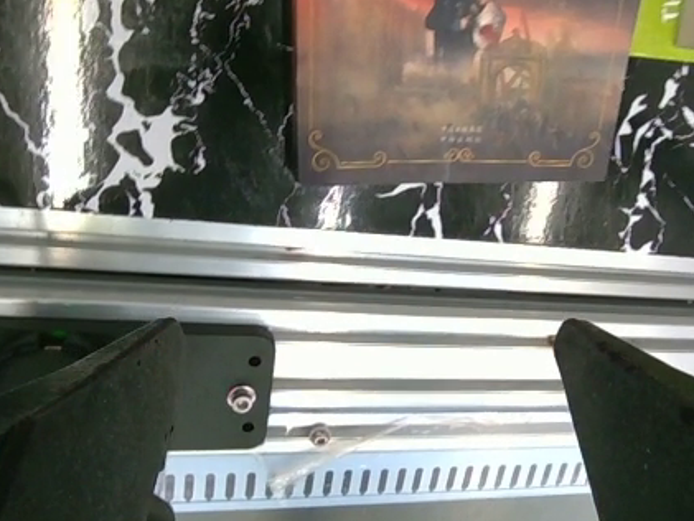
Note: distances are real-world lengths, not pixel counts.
The distance of the spot at (177, 228) from the spot at (287, 445) is about 136mm.
In the real scene, the spot at (121, 211) and the spot at (365, 45) are separated by 129mm, point to point.
The direct distance between the spot at (28, 286) and the spot at (89, 215) works out to 48mm.
The spot at (121, 211) sits 288mm from the camera.
Between the spot at (177, 228) and the spot at (287, 445), the one that comes first in depth is the spot at (177, 228).
